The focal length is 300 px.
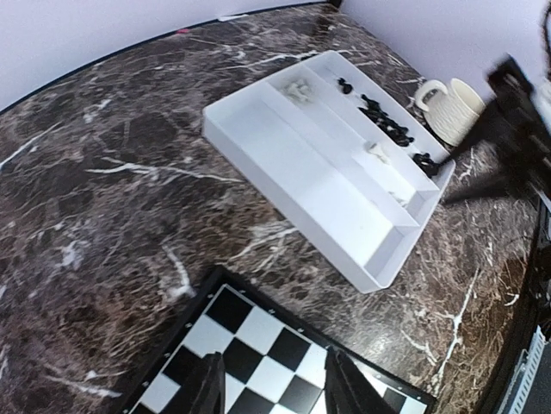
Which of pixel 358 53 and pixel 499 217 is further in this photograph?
pixel 358 53

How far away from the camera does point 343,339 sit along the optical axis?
0.885ft

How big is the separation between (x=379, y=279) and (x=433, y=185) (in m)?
0.158

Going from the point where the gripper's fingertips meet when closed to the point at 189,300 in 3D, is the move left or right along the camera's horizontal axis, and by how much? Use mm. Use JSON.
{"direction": "left", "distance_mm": 73}

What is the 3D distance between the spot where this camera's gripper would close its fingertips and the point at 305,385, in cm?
17.1

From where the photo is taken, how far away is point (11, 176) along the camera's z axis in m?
0.246

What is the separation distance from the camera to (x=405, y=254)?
0.959 ft

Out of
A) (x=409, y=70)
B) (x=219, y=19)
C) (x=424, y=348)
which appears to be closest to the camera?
(x=424, y=348)

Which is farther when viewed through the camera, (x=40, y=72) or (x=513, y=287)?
(x=513, y=287)

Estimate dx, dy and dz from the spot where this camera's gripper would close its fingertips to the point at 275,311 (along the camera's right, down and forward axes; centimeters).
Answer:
(0.4, 3.7, 15.8)

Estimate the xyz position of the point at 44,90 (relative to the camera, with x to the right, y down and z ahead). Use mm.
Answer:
(-306, -160, 302)

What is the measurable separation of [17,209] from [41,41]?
0.752 ft

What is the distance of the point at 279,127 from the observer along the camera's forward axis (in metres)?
0.361

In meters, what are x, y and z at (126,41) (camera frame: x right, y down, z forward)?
(-0.226, -0.265, 0.384)

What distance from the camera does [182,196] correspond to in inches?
11.53

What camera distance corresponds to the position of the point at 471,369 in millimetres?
284

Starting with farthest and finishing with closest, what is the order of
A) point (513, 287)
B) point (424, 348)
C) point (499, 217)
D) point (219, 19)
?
point (219, 19), point (499, 217), point (513, 287), point (424, 348)

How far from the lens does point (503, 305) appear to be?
34.1 centimetres

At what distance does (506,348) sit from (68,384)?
1.814 feet

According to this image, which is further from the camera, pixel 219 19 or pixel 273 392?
pixel 219 19

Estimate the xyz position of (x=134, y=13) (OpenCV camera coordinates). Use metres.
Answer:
(-0.203, -0.296, 0.351)

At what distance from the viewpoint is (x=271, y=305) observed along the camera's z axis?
0.252m

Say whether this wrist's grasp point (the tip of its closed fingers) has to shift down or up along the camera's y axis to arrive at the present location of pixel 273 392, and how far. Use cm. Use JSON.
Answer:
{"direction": "down", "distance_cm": 10.2}

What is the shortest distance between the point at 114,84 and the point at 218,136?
0.173m

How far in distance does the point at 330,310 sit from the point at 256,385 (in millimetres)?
105

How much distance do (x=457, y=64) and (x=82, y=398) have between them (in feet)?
2.791

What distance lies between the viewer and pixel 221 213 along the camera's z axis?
29.6 centimetres
